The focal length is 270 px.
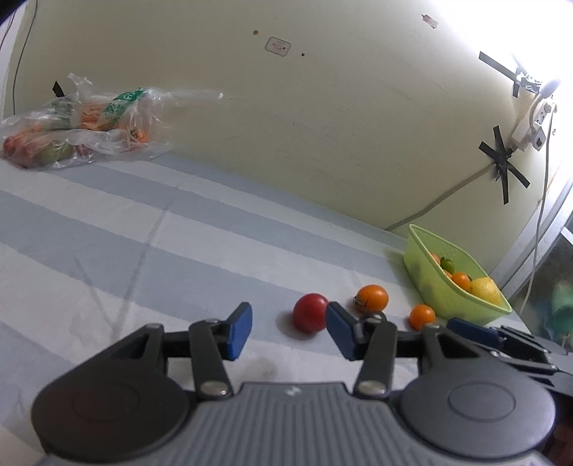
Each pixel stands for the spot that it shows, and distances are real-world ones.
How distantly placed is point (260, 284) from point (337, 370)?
0.098 m

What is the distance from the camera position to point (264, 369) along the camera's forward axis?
0.538 feet

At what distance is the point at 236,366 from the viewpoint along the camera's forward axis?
0.518ft

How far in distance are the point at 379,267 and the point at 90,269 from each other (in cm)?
33.4

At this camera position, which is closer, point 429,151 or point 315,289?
point 315,289

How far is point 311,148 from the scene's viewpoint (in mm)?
415

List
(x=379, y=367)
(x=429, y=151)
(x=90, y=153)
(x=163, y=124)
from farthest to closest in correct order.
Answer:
(x=429, y=151)
(x=163, y=124)
(x=90, y=153)
(x=379, y=367)

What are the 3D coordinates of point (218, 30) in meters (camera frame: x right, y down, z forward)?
(-0.111, -0.319, 0.287)

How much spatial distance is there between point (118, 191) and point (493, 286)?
0.507 m

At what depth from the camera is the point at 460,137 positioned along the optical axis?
1.349 feet

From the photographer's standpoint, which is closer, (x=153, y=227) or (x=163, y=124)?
(x=153, y=227)

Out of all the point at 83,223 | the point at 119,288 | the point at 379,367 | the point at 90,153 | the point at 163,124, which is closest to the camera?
the point at 379,367

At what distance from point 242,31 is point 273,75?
0.289 feet

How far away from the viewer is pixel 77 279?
14.6 cm

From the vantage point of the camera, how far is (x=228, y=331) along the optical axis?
0.107 m

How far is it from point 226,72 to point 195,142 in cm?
12.3

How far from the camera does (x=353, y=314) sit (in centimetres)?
24.9

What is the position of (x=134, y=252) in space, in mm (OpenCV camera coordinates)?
(-132, 5, 195)

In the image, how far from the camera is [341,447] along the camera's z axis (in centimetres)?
4.0

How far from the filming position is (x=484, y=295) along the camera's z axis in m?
0.304

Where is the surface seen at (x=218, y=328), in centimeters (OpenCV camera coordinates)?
(-3.2, 3.5, 10.7)

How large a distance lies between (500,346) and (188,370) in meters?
0.259
